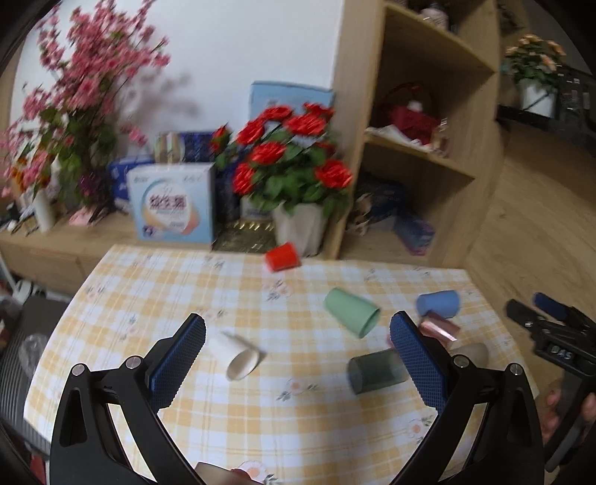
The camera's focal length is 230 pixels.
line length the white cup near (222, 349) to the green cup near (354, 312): 24.2 centimetres
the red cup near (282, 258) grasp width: 7.8 centimetres
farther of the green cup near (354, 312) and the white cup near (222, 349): The green cup
